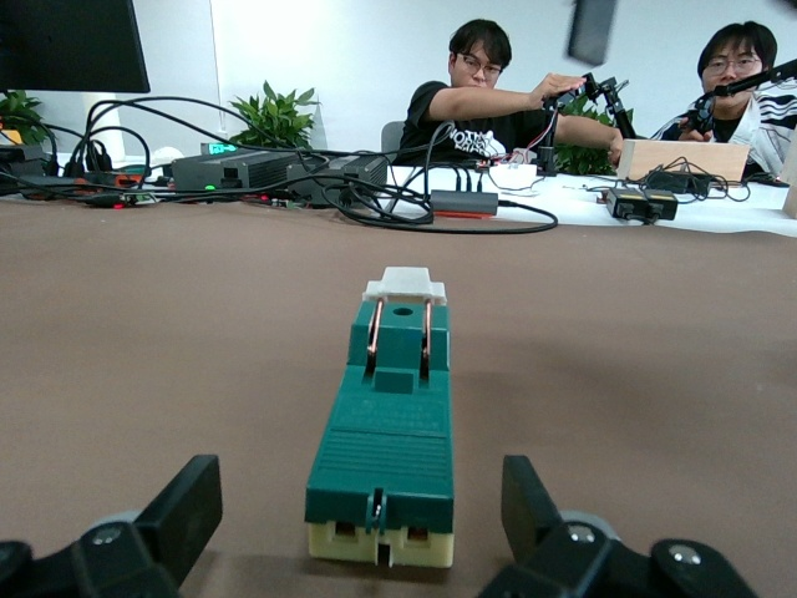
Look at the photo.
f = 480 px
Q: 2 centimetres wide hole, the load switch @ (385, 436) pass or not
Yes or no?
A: no
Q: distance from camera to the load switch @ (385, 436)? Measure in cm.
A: 16.0 centimetres
